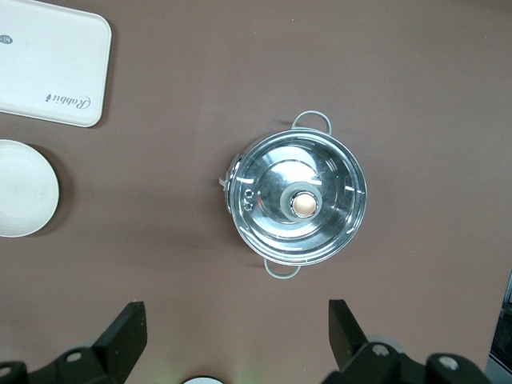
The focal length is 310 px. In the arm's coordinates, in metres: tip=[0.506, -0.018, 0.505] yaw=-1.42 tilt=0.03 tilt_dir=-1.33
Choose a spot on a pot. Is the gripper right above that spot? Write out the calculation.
Pot: at (296, 186)
Where the gripper would land: (243, 201)
Error right in the image ≈ 0.088 m
Error up in the image ≈ 0.031 m
Image right, in the arm's axes = (cos(yaw), sin(yaw)) = (cos(-1.42), sin(-1.42)) = (0.150, -0.989)
Image up, in the arm's axes = (-sin(yaw), cos(yaw)) = (0.989, 0.150)
Move = error right × image right + error up × image up = 0.088 × (0.150, -0.989) + 0.031 × (0.989, 0.150) = (0.044, -0.082) m
Goal = tip + move = (0.506, -0.018) + (0.044, -0.082) = (0.550, -0.100) m
Distance to move = √(0.044² + (-0.082)²) = 0.093 m
Lined up (within 0.02 m)? 0.093 ≥ 0.02, so no
